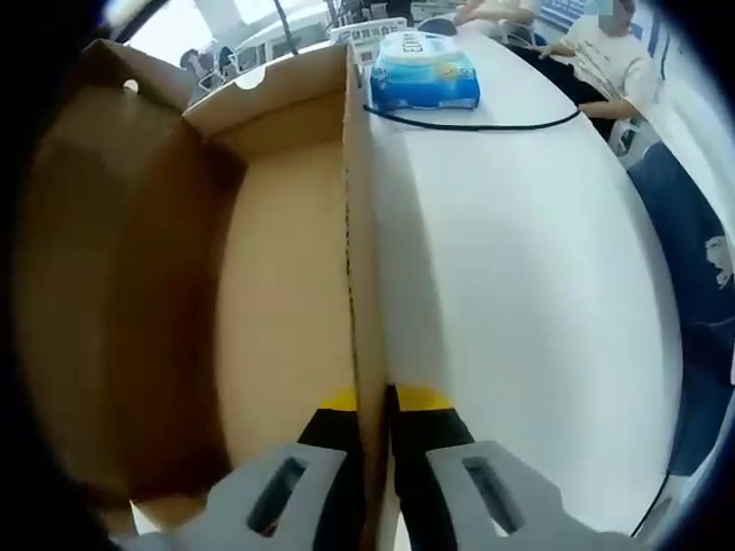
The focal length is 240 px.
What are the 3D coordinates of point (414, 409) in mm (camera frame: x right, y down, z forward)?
(13, 50, 84)

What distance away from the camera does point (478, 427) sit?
10.9 cm

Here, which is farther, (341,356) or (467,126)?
(467,126)

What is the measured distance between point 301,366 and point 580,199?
0.786 feet

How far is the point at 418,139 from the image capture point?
17.8cm

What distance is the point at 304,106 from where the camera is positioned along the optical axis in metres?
0.147

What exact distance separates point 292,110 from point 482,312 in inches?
7.93

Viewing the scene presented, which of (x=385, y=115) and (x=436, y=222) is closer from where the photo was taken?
(x=436, y=222)

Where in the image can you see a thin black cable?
(482, 127)

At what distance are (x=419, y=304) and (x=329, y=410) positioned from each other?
78 millimetres

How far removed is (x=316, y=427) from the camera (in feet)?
0.228

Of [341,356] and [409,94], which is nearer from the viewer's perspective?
[341,356]

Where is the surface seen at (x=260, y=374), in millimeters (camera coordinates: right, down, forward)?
(-76, 60, 131)

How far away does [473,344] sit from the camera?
0.409 feet

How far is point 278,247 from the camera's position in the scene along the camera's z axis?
160 mm

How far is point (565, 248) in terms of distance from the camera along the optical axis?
131mm

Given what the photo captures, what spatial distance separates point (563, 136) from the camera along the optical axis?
0.532 ft

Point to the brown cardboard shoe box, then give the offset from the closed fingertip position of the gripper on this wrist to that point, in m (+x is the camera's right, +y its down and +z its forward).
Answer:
(276,299), offset (-0.065, -0.038, 0.021)

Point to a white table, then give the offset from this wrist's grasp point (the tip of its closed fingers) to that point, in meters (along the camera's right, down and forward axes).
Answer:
[516, 287], offset (0.084, -0.045, 0.006)

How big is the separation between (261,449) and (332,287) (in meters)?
0.120
